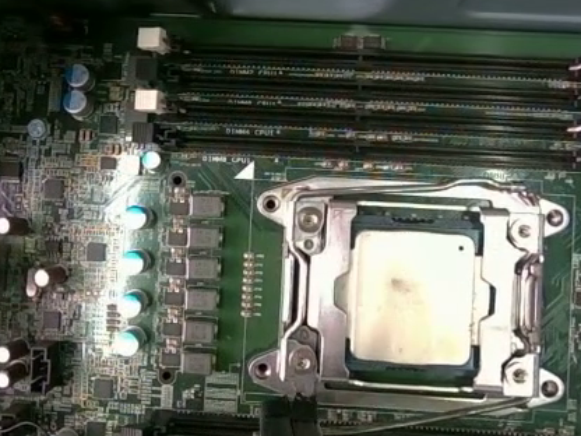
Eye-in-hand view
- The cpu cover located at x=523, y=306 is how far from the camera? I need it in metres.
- That's 0.187 meters.
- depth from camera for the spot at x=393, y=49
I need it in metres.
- 0.191 meters from the camera.
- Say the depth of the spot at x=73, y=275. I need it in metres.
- Estimated at 0.185 meters.
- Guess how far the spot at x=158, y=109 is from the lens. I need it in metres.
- Depth: 0.170 meters.
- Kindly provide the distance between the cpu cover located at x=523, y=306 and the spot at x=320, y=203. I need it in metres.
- Close to 0.073 meters.
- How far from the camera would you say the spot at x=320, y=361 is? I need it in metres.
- It's about 0.183 meters away.
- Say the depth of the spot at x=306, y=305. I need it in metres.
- The spot at x=306, y=305 sits about 0.184 meters away.
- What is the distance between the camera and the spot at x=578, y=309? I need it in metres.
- I'd say 0.194 meters.
